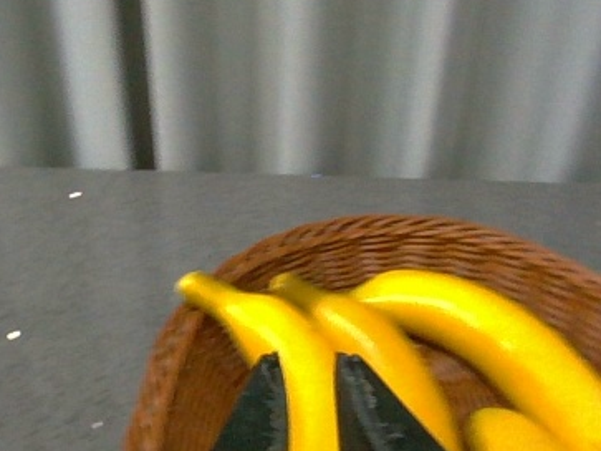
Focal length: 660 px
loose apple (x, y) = not found
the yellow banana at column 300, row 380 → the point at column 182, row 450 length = 60 millimetres
